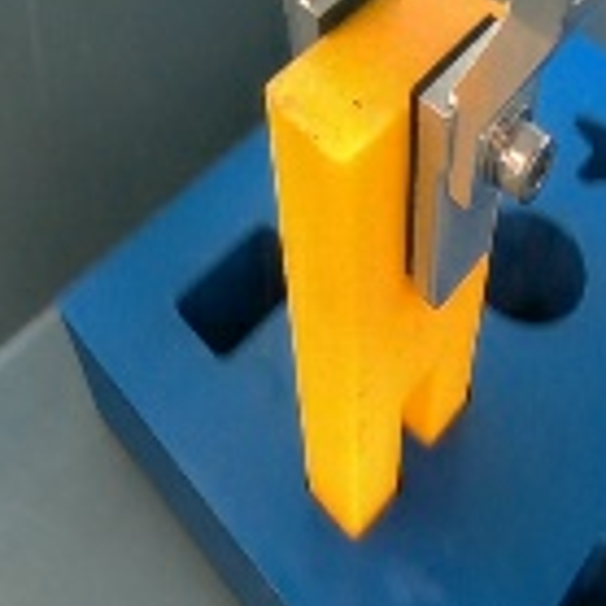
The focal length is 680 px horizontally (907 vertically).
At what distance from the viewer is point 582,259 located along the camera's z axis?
0.236m

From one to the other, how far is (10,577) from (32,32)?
15.4 cm

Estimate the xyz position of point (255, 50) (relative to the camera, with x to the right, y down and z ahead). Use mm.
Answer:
(-23, -94, 348)

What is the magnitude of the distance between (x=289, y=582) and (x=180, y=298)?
0.089m

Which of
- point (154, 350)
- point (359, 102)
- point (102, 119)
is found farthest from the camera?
point (102, 119)

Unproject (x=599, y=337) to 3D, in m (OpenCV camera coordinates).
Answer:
(0.098, 0.009, 0.218)

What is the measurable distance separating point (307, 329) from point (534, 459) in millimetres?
88

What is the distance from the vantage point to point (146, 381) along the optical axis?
221mm

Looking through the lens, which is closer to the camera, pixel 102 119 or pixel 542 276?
pixel 542 276

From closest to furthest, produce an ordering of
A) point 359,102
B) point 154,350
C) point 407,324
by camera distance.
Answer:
1. point 359,102
2. point 407,324
3. point 154,350

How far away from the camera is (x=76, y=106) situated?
0.295m

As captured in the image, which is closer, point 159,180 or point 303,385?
point 303,385

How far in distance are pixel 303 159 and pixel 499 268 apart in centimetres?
16.3

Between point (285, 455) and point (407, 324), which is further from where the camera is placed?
point (285, 455)

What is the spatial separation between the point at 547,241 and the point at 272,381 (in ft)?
0.369

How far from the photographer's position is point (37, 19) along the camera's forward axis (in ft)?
0.905

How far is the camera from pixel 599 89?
282mm

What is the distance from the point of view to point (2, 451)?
27.1 cm

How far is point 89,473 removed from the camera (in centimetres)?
26.3

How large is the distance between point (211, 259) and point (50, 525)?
9.5 cm

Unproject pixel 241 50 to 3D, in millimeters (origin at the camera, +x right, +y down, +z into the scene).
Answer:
(-29, -93, 343)

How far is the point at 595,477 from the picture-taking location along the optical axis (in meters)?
0.192

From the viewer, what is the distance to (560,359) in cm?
21.4
